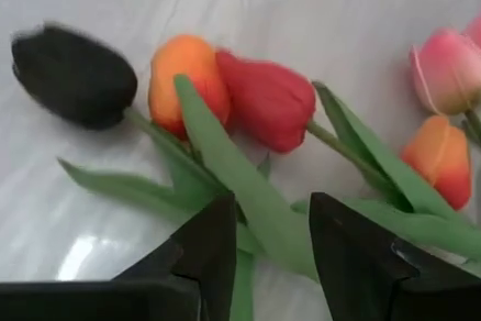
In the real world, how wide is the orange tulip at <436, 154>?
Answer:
Around 3.1 cm.
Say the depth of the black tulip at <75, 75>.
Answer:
Around 13.5 cm.
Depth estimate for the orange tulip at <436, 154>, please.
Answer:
Around 15.2 cm.
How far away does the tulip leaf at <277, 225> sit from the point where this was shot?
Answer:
Around 13.2 cm.
